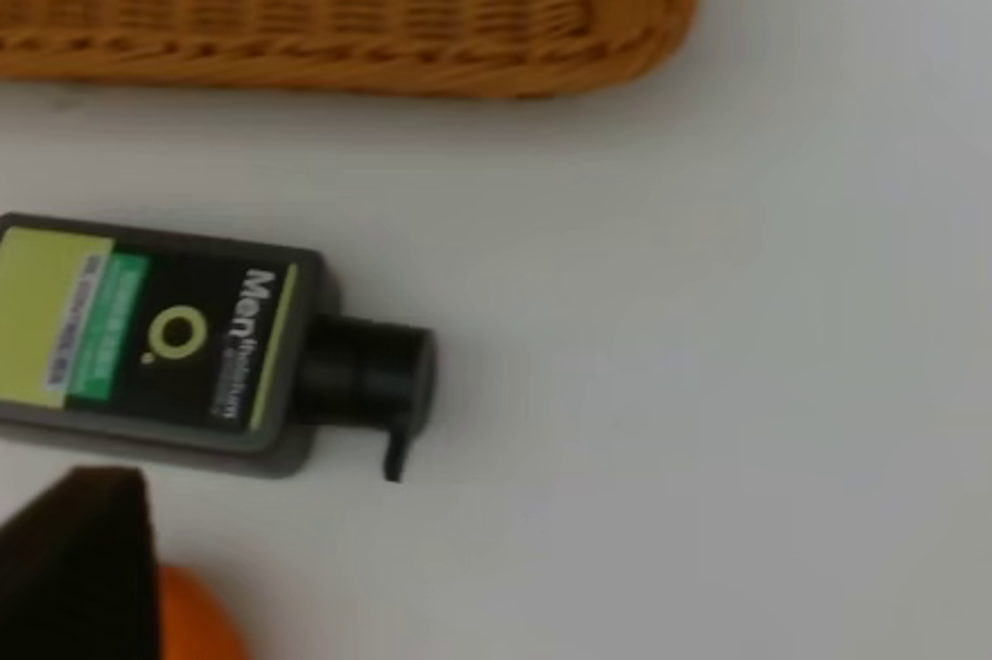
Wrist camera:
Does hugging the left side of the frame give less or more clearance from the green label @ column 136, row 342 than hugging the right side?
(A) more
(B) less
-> B
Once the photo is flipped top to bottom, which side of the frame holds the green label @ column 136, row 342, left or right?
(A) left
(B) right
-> A
